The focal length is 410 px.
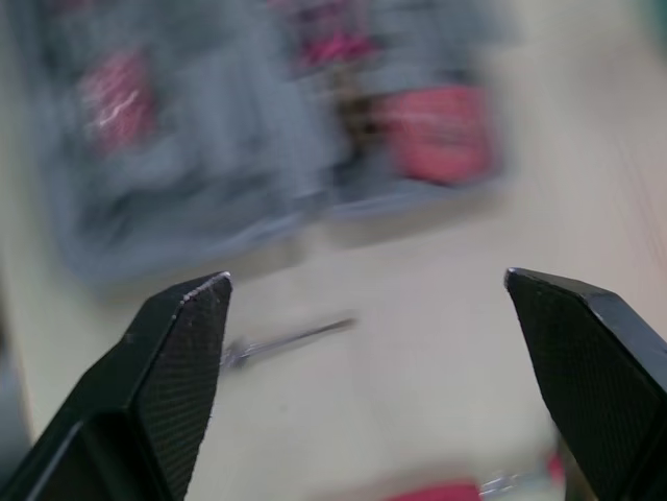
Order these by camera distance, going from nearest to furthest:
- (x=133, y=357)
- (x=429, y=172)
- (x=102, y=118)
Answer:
(x=133, y=357), (x=102, y=118), (x=429, y=172)

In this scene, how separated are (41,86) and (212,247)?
4.20 inches

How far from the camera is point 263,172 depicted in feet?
0.689

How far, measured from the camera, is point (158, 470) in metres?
0.061

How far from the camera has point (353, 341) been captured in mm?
218

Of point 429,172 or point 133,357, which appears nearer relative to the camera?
point 133,357

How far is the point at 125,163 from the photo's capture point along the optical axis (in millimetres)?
193

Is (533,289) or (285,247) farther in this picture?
(285,247)

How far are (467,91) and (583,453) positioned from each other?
8.46 inches

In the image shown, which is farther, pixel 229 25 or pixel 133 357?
pixel 229 25

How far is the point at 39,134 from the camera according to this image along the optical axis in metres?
0.197

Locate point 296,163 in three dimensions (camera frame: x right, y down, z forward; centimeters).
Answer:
(-1.9, -4.5, 20.9)

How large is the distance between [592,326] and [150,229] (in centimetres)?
18.3

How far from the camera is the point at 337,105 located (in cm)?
22.1

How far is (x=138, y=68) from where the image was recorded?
198mm

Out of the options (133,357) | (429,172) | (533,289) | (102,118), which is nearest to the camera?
(133,357)

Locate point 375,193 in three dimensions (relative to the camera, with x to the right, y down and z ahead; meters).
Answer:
(0.022, -0.032, 0.221)

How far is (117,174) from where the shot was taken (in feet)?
0.639

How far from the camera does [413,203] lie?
0.221 meters

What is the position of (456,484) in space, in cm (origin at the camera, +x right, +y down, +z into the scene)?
(6.7, 12.6, 22.1)

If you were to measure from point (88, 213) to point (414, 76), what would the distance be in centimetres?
18.7

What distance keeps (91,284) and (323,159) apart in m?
0.128

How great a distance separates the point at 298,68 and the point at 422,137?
76 millimetres
